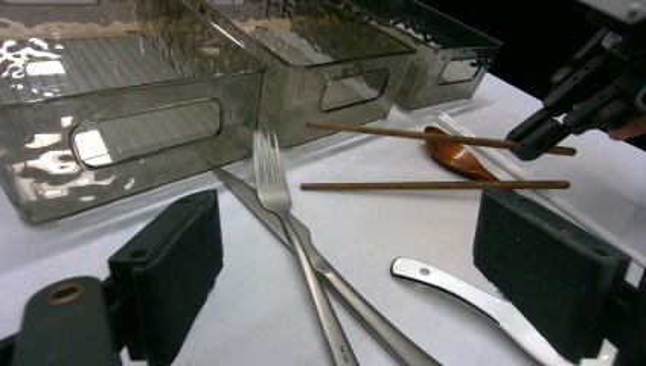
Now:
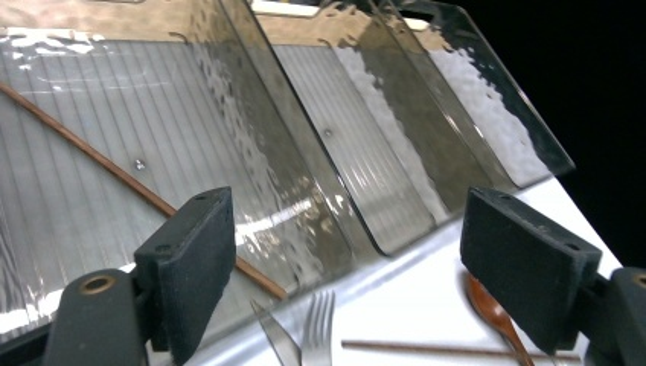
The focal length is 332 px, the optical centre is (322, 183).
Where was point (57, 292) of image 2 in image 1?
[35, 159]
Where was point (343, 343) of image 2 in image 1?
[302, 187]
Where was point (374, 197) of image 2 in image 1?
hidden
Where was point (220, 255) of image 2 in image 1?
on the gripper
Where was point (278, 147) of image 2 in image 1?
[204, 44]
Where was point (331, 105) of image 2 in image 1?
hidden
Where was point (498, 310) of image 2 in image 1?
[462, 156]
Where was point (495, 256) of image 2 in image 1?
on the gripper
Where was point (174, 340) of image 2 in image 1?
on the gripper
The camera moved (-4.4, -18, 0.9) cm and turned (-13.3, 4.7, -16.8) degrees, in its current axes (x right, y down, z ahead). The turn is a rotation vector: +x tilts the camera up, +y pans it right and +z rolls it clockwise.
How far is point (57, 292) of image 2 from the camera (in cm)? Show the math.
Same point in image 1: (35, 159)
Lens distortion: small
Without the rotation = (35, 159) rotated by (13.3, -4.7, 16.8) degrees = (-8, -28)
Parallax in y = -28 − 292 = -320 px
Pixels from centre = -28 − 183 = -211 px
Depth = (focal length × move down − pixels from centre × move ahead) / parallax = (332 × (-18) − (-211) × 0.9) / (-320) = (-5976 − (-189.9)) / (-320) = -5786.1 / (-320) = 18.1 cm
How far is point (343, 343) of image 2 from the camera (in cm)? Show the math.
Same point in image 1: (302, 187)
Lens distortion: small
Without the rotation = (302, 187) rotated by (13.3, -4.7, 16.8) degrees = (285, 99)
Parallax in y = 99 − 343 = -244 px
Pixels from centre = 99 − 183 = -84 px
Depth = (focal length × move down − pixels from centre × move ahead) / parallax = (332 × (-18) − (-84) × 0.9) / (-244) = (-5976 − (-75.6)) / (-244) = -5900.4 / (-244) = 24.2 cm
